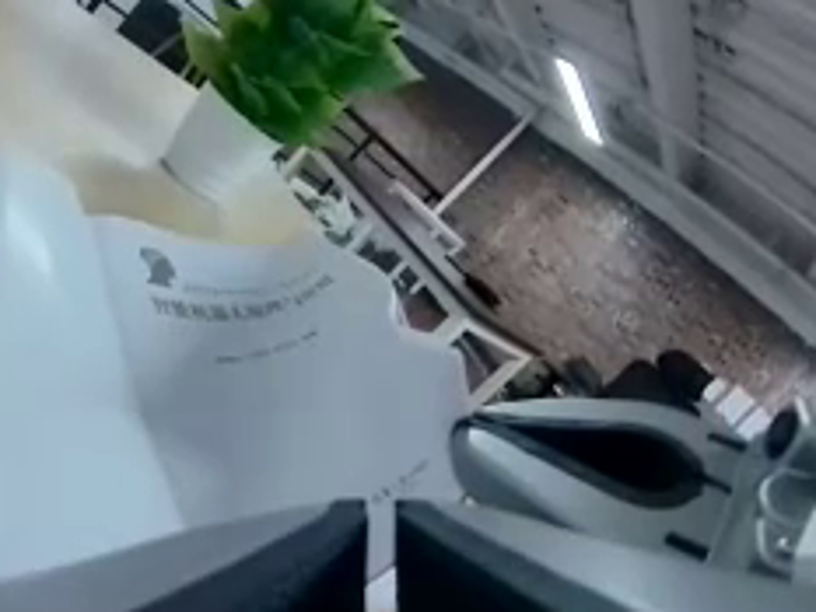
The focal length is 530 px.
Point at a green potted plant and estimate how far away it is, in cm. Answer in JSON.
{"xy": [309, 43], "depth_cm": 47.4}
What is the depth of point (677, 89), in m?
3.296
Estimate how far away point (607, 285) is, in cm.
411.7
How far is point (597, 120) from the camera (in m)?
4.161
